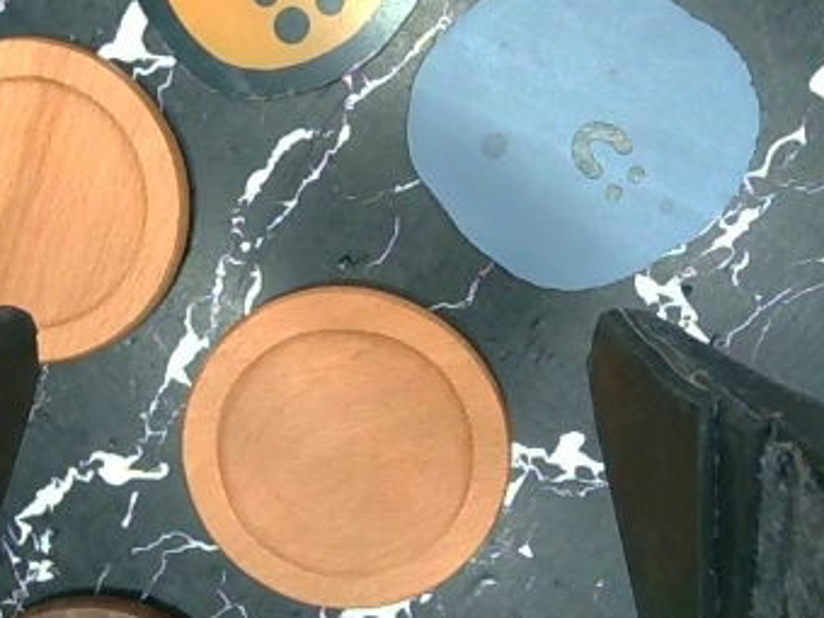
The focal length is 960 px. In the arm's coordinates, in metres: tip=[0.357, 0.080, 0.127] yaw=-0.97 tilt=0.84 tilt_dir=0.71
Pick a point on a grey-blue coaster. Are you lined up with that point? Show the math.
Grey-blue coaster: at (585, 122)
Spot straight below the gripper: (372, 261)
Offset right in the picture ≈ 0.056 m
Offset up in the picture ≈ 0.037 m
Picture right, in the arm's axes = (cos(yaw), sin(yaw)) = (cos(-0.97), sin(-0.97)) = (0.565, -0.825)
Picture up, in the arm's axes = (-sin(yaw), cos(yaw)) = (0.825, 0.565)
Move = offset right × picture right + offset up × picture up = 0.056 × (0.565, -0.825) + 0.037 × (0.825, 0.565) = (0.062, -0.025) m
Goal = tip + move = (0.357, 0.080) + (0.062, -0.025) = (0.419, 0.055) m
Length of the move = √(0.062² + (-0.025)²) = 0.067 m
Lined up (within 0.02 m)? 0.067 ≥ 0.02, so no
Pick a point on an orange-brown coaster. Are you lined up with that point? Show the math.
Orange-brown coaster: at (347, 444)
Spot straight below the gripper: (372, 261)
Offset right in the picture ≈ -0.006 m
Offset up in the picture ≈ -0.050 m
Picture right, in the arm's axes = (cos(yaw), sin(yaw)) = (cos(-0.97), sin(-0.97)) = (0.565, -0.825)
Picture up, in the arm's axes = (-sin(yaw), cos(yaw)) = (0.825, 0.565)
Move = offset right × picture right + offset up × picture up = -0.006 × (0.565, -0.825) + (-0.050) × (0.825, 0.565) = (-0.045, -0.023) m
Goal = tip + move = (0.357, 0.080) + (-0.045, -0.023) = (0.312, 0.057) m
Length of the move = √((-0.045)² + (-0.023)²) = 0.051 m
Lined up (within 0.02 m)? 0.051 ≥ 0.02, so no
